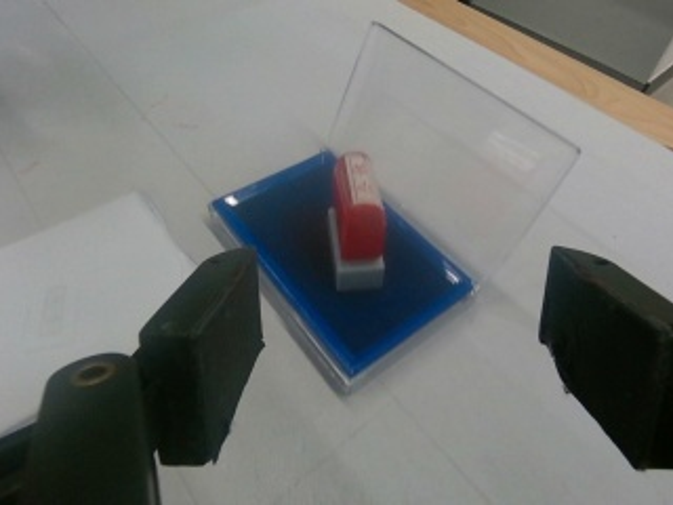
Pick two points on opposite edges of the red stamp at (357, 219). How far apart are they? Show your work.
Real size ≈ 6.7 cm
Edges: (357, 152), (357, 289)
Apparent size = 289 - 152 = 137 px
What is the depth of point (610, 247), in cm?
28.2
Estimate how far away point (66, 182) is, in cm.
28.9
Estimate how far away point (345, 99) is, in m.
0.282
